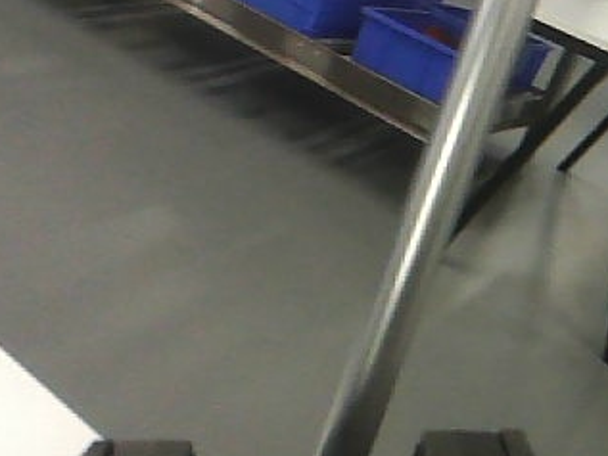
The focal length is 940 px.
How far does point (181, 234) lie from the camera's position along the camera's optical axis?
2.378 meters

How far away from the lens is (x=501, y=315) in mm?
2462

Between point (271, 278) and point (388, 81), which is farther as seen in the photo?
point (388, 81)

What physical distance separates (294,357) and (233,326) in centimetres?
15.5

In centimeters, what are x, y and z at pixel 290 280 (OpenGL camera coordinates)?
(-3.3, -13.1, -234.0)

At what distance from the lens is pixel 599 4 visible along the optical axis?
244.6cm

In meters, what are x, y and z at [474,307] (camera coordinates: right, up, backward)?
(0.444, -0.208, -2.464)

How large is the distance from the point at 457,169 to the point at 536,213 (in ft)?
10.005

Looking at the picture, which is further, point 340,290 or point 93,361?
point 340,290

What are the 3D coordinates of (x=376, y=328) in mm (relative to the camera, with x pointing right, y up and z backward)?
(9, -12, -115)

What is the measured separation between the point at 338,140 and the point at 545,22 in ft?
3.680

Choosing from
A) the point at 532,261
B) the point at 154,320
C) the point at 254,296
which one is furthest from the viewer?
the point at 532,261

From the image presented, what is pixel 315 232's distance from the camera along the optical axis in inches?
101.26

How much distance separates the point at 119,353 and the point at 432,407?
2.237 feet

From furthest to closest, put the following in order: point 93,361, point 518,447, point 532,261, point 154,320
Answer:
point 532,261 → point 154,320 → point 93,361 → point 518,447

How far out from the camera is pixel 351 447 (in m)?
0.107

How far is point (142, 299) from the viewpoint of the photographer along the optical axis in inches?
82.92

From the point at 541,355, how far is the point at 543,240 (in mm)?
639

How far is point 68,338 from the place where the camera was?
6.329 ft

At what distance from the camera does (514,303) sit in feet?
8.335

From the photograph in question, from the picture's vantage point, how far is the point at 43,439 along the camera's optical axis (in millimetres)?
678

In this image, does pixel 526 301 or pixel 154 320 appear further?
pixel 526 301

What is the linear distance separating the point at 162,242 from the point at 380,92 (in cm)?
76.5
